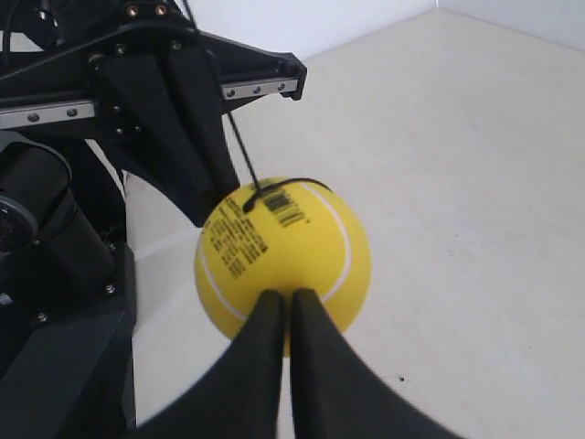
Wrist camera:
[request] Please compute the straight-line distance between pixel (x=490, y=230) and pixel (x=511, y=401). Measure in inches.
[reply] Straight line: 6.9 in.
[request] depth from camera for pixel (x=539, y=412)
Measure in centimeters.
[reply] Depth: 30.5 cm.
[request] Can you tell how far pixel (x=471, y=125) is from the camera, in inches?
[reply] Close to 23.6 in.
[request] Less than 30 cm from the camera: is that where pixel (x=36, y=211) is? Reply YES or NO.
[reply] NO.
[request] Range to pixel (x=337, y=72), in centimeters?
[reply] 84.9 cm or so.
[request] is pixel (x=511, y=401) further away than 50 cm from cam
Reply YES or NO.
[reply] NO.
